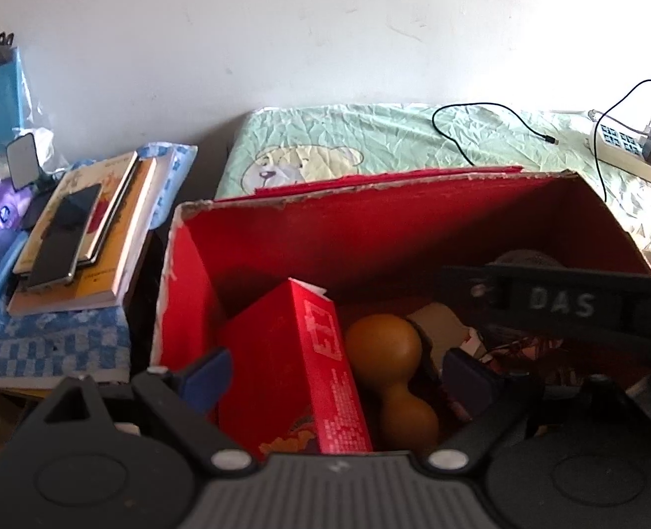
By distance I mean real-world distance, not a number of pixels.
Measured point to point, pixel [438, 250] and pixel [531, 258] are 8 centimeters apart.
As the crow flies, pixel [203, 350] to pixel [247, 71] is 47 centimeters.
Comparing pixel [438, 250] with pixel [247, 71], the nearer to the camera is pixel [438, 250].
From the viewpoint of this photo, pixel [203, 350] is 22 centimeters away.
